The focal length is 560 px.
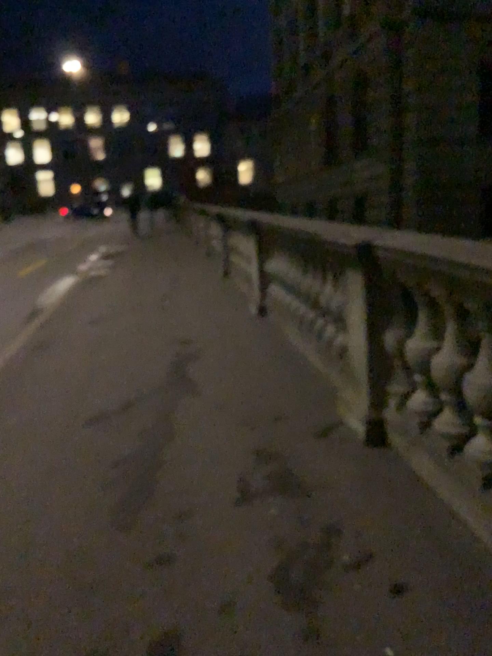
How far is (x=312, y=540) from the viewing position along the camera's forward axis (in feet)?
7.03

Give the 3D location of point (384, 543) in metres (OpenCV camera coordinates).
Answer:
(0.52, 0.83, 2.08)

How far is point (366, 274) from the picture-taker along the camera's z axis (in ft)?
9.23

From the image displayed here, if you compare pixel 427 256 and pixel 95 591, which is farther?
pixel 427 256

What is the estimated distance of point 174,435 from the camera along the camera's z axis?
127 inches

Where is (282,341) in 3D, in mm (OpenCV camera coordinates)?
(324, 175, 4871)

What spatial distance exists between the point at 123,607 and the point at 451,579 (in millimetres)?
1111

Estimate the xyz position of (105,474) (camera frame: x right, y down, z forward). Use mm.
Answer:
(-714, 782, 2840)

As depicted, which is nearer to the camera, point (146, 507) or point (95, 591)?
point (95, 591)

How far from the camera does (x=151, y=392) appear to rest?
13.1ft

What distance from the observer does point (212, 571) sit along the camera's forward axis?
79.6 inches

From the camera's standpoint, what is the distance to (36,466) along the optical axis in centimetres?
300

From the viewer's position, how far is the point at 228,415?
3451mm

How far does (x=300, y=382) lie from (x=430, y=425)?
58.1 inches

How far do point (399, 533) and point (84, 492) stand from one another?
1.47m

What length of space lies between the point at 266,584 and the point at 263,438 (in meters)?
1.17

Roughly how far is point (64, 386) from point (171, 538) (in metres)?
2.33

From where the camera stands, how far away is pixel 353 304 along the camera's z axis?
3.02m

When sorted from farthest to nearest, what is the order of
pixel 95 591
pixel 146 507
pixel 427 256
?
1. pixel 146 507
2. pixel 427 256
3. pixel 95 591

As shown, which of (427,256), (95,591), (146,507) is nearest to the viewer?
(95,591)

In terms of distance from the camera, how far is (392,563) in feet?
6.48

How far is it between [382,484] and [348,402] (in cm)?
90
